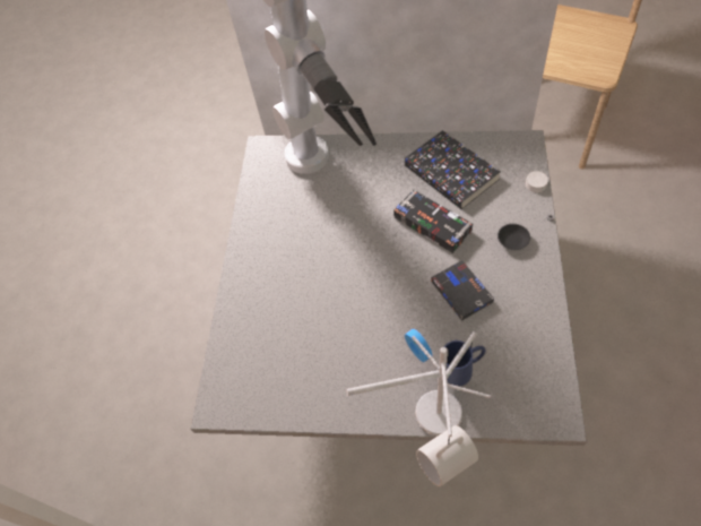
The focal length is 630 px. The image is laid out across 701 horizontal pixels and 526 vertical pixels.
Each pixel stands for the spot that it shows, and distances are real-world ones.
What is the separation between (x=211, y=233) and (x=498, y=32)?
146.4 cm

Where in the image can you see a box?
(433,221)

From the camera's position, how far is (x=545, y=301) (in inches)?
60.80

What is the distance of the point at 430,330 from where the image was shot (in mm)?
1530

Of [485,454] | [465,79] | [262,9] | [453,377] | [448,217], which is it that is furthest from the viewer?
[485,454]

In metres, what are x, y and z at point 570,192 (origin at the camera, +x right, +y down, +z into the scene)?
(0.920, -0.293, 2.653)

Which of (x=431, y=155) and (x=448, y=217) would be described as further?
(x=431, y=155)

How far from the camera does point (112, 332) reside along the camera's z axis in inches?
98.05

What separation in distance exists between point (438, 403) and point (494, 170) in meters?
0.708

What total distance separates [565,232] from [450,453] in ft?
5.437

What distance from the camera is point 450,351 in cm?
139.8

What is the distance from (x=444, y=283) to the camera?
1571mm

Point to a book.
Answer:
(451,169)

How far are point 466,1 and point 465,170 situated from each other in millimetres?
450

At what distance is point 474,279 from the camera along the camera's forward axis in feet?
5.147

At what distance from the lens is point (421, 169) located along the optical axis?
1.764 m

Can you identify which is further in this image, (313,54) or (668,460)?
(668,460)

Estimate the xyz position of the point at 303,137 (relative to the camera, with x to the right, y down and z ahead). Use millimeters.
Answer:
(-129, -345, 1744)

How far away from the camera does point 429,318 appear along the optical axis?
154.8cm

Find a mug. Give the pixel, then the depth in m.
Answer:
[447,456], 1.110 m
